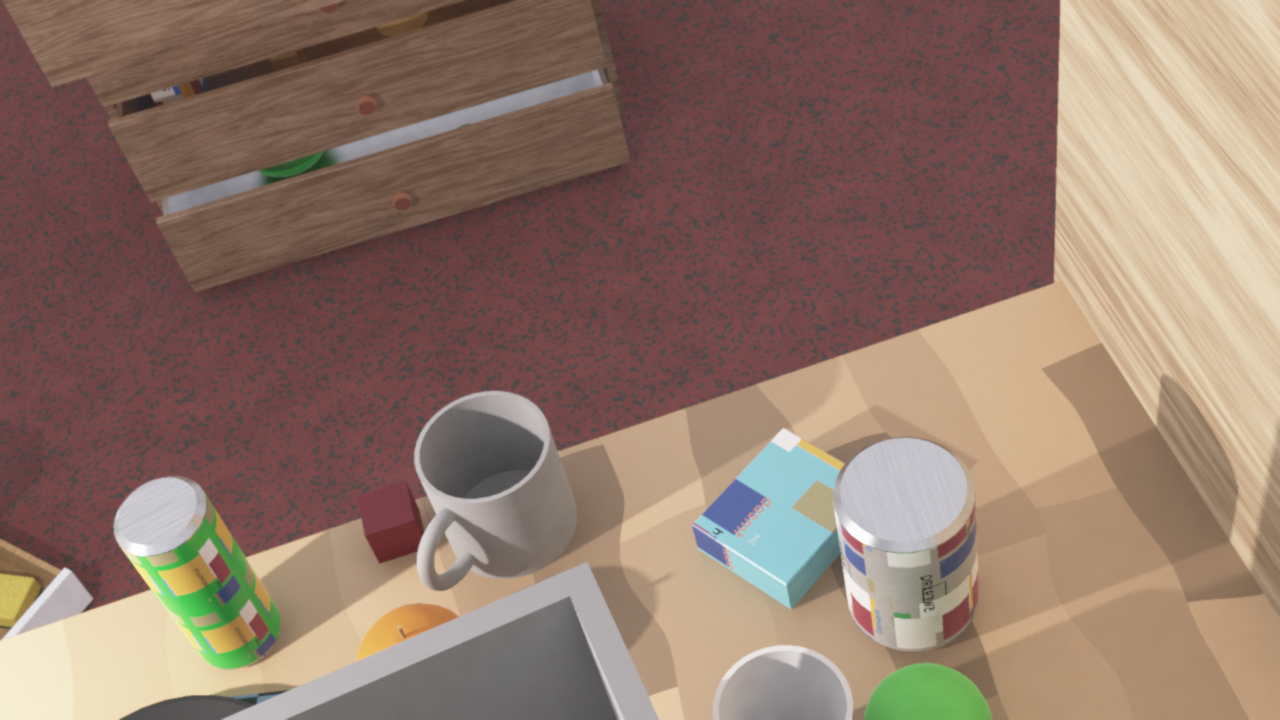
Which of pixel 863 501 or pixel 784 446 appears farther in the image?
pixel 784 446

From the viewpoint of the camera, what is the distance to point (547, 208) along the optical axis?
2500mm

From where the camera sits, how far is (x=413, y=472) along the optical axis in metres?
2.229

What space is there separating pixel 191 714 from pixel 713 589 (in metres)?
0.311

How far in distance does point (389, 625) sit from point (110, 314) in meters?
1.709

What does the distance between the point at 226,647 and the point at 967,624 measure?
16.90 inches

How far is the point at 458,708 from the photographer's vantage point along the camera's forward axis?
781 mm

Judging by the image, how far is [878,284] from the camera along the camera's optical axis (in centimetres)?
229.8

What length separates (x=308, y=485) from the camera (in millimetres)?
2245

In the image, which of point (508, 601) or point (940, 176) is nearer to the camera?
point (508, 601)

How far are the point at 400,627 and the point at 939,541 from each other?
29.5 centimetres

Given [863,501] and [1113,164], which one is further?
[1113,164]

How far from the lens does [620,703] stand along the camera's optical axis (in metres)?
0.714

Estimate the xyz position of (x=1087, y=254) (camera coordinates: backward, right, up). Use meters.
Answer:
(-1.041, 0.274, 0.065)

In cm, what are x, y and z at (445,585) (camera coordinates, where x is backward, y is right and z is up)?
(-99.9, -11.4, -13.2)

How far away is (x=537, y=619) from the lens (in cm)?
75.6

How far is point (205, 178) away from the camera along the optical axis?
2.379 meters
